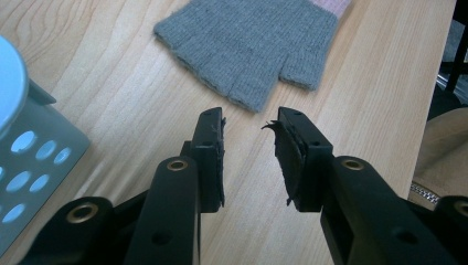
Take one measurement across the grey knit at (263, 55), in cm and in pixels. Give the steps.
True size ~ 10.9 cm
Opposite edges: (176, 55), (326, 55)
Apparent size = 326 - 176 = 150 px
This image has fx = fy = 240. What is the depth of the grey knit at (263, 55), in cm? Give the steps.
Depth = focal length * true size / apparent size = 240 * 10.9 / 150 = 17.4 cm
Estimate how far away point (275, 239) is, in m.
0.15
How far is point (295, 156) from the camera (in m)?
0.09
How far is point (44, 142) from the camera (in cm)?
9.7
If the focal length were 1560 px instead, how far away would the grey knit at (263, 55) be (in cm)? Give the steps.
Depth = focal length * true size / apparent size = 1560 * 10.9 / 150 = 113.4 cm
